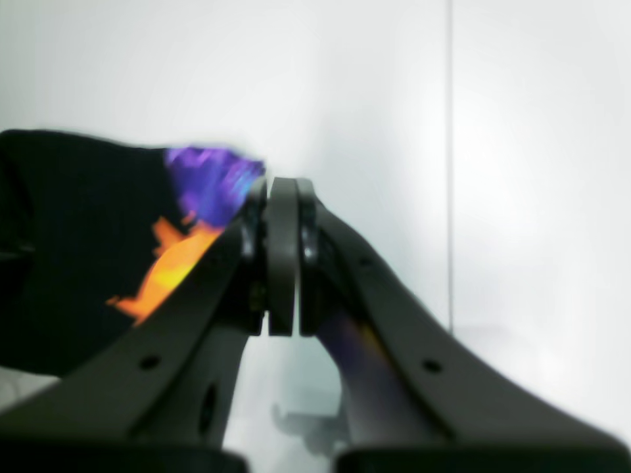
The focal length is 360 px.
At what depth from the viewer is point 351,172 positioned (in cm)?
20.7

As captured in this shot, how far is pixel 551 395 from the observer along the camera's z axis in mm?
173

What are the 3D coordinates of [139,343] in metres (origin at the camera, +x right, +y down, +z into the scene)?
(-0.031, 0.019, 0.061)

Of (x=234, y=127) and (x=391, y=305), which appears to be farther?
(x=234, y=127)

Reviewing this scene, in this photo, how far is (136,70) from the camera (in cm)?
26.9

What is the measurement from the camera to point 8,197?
32.3 centimetres

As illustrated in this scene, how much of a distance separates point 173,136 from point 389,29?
0.158 meters

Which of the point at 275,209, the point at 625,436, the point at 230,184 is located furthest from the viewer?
the point at 230,184

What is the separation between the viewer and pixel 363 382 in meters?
0.073

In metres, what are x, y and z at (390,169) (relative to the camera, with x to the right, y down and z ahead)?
(0.040, -0.037, 0.200)

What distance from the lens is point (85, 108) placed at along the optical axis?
0.291 metres

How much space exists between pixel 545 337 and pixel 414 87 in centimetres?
13.8

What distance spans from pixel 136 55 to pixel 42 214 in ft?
0.554

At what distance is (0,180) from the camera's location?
327mm

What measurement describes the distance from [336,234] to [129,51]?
0.275m

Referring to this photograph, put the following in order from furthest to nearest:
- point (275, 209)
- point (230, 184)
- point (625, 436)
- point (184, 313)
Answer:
point (230, 184), point (625, 436), point (275, 209), point (184, 313)

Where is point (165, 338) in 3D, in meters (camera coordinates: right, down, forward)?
(-0.027, 0.018, 0.062)

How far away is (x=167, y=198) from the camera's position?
25.5cm

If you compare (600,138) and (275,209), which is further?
(600,138)

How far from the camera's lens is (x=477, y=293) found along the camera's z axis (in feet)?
0.603

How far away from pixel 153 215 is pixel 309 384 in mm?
162

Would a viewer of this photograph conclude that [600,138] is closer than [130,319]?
Yes

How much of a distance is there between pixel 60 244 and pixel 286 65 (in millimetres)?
248
